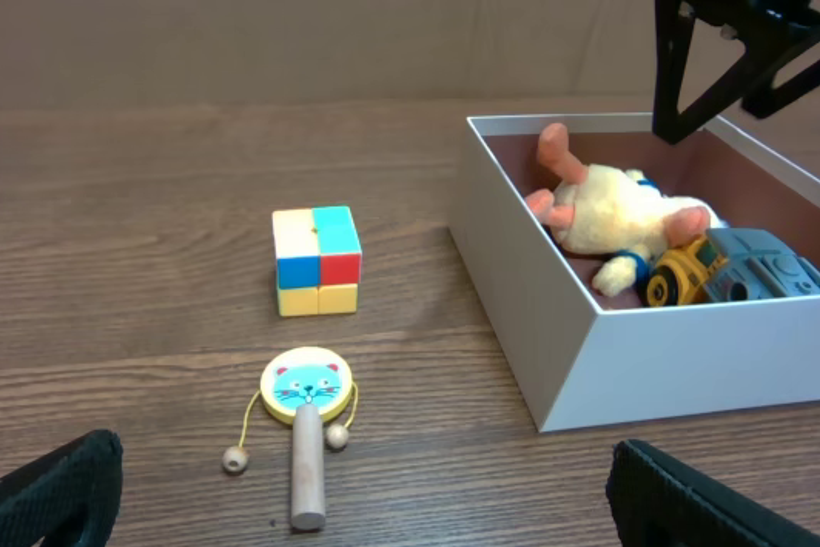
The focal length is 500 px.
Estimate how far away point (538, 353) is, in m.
0.259
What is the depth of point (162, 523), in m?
0.223
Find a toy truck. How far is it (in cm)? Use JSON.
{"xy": [739, 267], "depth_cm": 27.1}
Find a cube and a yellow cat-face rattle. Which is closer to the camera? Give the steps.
Cube: pixel (316, 241), depth ≈ 29.8 cm
Yellow cat-face rattle: pixel (307, 392), depth ≈ 26.6 cm
Depths: 26.6 < 29.8
Answer: yellow cat-face rattle
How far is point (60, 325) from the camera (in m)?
0.306
